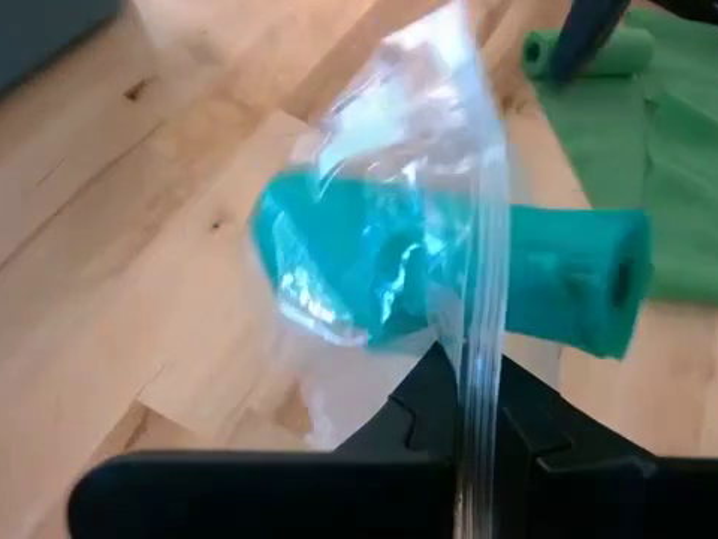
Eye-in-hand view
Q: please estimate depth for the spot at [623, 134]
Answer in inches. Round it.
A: 14 in
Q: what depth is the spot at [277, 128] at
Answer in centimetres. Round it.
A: 30 cm
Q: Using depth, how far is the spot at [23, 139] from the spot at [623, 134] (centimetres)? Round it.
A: 38 cm
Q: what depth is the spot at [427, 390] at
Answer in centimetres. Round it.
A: 8 cm
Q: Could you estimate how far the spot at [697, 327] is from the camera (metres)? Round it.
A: 0.28 m
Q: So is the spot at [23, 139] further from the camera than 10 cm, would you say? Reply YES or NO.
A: YES
